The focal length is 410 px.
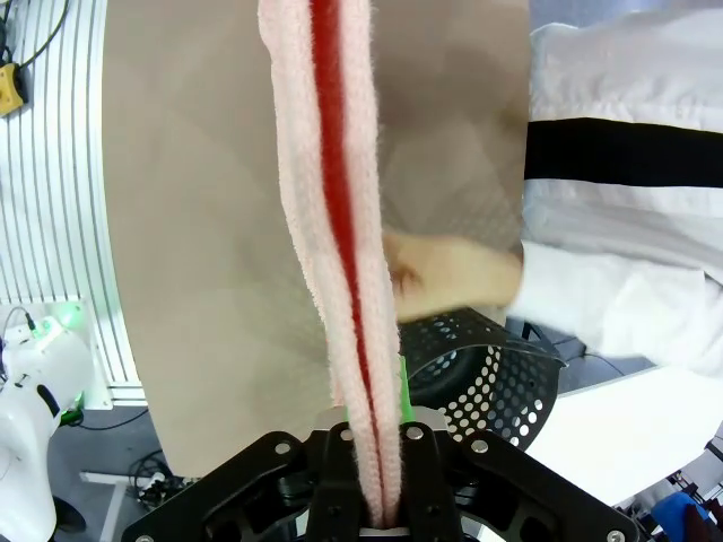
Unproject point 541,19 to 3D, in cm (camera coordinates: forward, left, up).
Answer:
(131.1, -72.2, 105.1)

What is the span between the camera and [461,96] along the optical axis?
1.698 feet

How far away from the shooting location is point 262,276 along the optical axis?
0.548 meters

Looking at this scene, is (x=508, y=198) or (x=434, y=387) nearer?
(x=508, y=198)

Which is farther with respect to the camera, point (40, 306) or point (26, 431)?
point (40, 306)

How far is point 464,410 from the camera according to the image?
2.032ft

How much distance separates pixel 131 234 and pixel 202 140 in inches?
6.28

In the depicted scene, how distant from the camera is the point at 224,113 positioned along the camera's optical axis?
46.6 cm

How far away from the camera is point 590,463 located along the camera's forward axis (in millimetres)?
908

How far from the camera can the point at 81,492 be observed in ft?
5.489

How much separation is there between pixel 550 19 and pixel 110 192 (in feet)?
5.538

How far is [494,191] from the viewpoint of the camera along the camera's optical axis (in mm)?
576

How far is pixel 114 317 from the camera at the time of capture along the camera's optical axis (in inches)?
25.70

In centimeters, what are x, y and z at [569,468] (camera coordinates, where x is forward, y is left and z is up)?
(88.7, -53.4, -48.9)

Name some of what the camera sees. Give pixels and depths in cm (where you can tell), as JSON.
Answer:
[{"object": "basket", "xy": [476, 385], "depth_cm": 63.3}, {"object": "towel", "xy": [333, 204]}]

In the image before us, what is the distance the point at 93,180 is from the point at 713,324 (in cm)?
91.0

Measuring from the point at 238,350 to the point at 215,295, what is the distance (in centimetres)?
9.2

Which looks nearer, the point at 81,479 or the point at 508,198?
the point at 508,198
